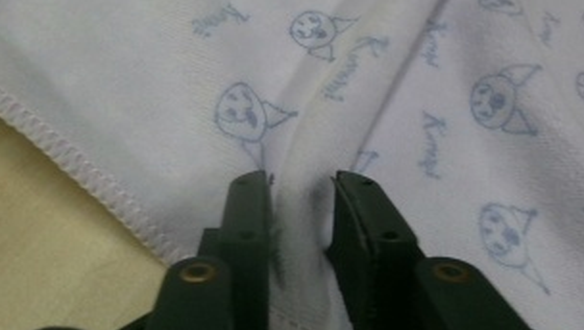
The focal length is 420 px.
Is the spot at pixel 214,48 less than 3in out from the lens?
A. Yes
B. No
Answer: B
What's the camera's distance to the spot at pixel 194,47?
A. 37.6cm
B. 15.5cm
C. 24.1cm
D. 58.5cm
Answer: B
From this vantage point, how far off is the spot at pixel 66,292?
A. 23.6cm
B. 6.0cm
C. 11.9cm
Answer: C
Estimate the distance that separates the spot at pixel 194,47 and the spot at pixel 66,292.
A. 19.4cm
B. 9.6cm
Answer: B
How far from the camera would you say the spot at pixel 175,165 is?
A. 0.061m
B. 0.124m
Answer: B
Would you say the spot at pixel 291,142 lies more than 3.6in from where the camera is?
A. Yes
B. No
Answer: A
